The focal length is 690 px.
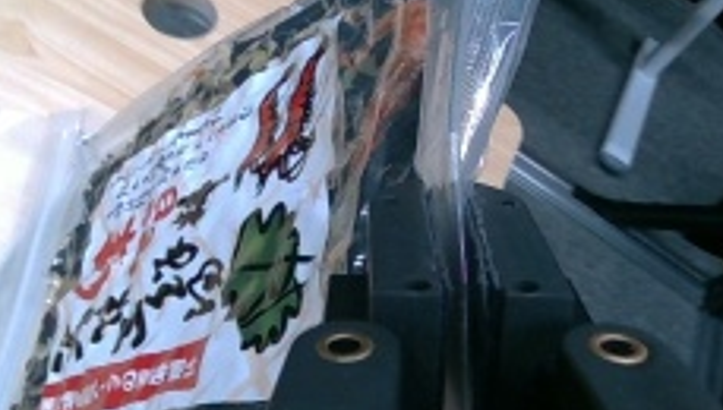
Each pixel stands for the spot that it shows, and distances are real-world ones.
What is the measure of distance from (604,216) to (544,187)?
12.4 cm

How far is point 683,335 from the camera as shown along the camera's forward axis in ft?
4.042

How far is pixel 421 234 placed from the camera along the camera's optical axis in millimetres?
92

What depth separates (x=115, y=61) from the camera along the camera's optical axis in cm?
42.7

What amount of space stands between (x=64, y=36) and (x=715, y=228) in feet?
3.665

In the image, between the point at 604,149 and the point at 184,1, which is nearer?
the point at 184,1

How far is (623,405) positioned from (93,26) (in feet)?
1.440

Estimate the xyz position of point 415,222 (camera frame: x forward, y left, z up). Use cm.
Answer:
(9.5, -0.7, -0.2)

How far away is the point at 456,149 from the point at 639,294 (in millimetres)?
1254

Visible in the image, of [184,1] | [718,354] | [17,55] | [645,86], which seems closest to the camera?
[17,55]

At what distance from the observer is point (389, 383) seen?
6.6 centimetres

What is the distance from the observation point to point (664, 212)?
1225mm

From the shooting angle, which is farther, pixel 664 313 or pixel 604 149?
pixel 604 149

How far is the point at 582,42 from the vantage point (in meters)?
1.604

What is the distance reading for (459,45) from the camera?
0.115 metres

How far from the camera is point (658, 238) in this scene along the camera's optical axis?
1.328 metres

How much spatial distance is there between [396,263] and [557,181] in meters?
1.288

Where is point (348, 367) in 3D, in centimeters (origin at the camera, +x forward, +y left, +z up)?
(6.9, 0.1, -1.6)

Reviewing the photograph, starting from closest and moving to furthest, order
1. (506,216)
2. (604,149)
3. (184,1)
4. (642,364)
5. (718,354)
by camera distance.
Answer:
1. (642,364)
2. (506,216)
3. (184,1)
4. (718,354)
5. (604,149)

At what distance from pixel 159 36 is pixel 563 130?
1.126 meters

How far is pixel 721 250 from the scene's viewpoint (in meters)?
1.271

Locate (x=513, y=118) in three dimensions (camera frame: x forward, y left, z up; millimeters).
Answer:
(510, -113, 65)
